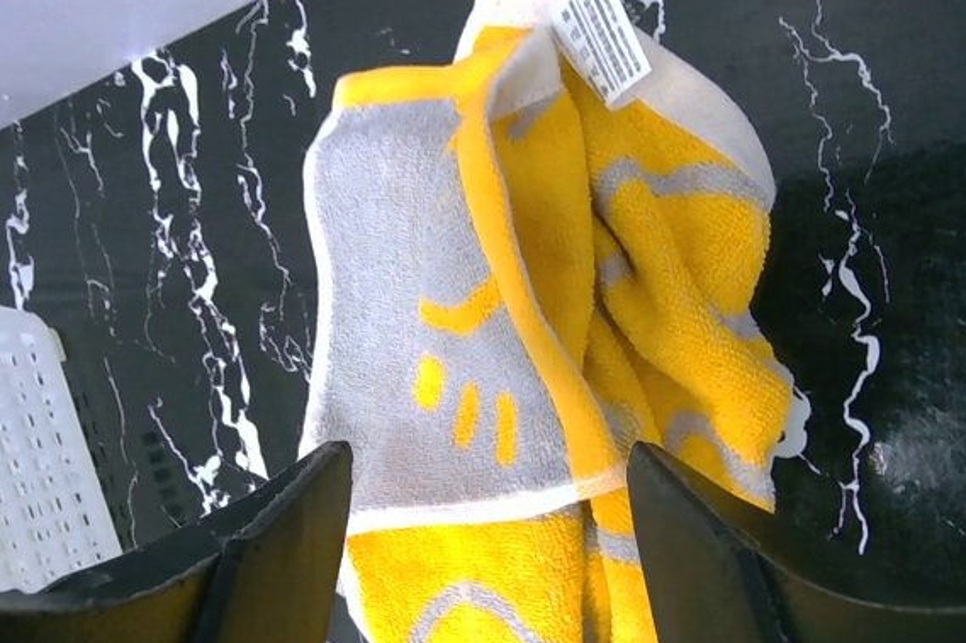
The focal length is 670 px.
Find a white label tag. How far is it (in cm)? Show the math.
Position in the image: (593, 29)
Edge pixels: (564, 50), (630, 22)
Size in the image = √((630 − 564)² + (50 − 22)²) = 72 px
Actual size ≈ 1.9 cm
Distance from the camera = focal length × actual size ÷ size in the image = 670 × 1.9 ÷ 72 = 17.7 cm
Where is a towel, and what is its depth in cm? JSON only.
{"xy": [540, 255], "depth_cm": 17.3}
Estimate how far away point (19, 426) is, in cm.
27.6
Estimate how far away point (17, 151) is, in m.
0.345
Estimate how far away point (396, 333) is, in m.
0.232
